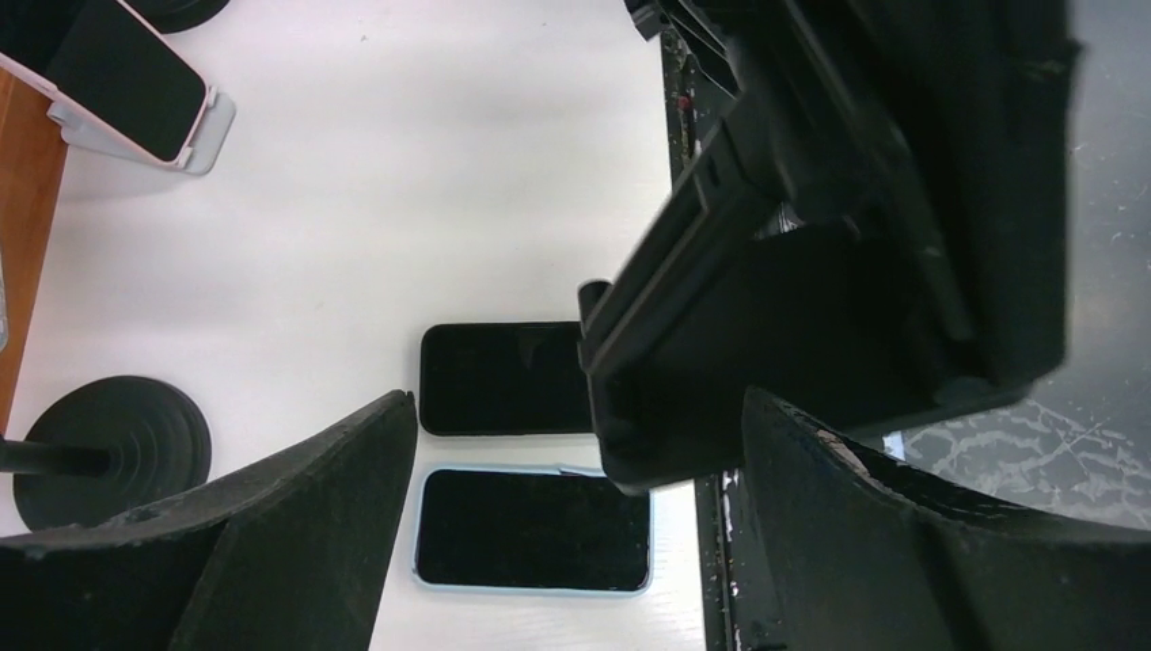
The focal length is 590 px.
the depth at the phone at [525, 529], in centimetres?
36.9 cm.
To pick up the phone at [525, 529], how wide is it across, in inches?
2.8 in.
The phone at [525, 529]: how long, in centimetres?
14.6 cm.
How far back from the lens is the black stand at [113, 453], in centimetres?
36.4 cm.
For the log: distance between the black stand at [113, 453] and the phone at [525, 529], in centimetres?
26.3 cm.
